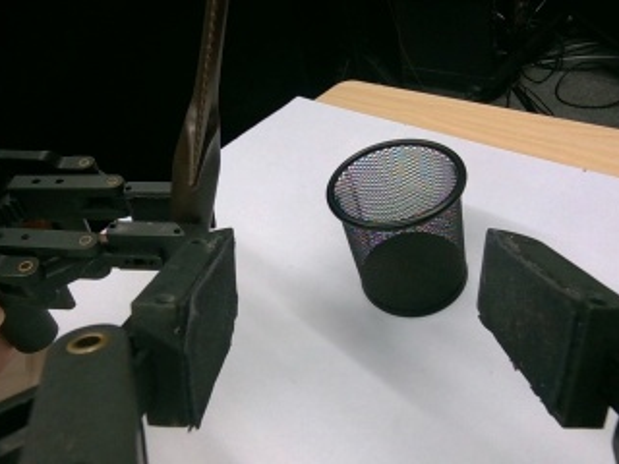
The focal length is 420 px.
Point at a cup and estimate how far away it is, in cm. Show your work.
Position in the image: (395, 188)
Edge pixels: (395, 140), (399, 314)
Size in pixels = √((399 - 395)² + (314 - 140)²) = 174 px
Real size ≈ 12.6 cm
Depth = focal length · real size / size in pixels = 420 · 12.6 / 174 = 30.4 cm
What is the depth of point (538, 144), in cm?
43.7
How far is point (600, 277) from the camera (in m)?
0.289
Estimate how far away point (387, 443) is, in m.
0.251
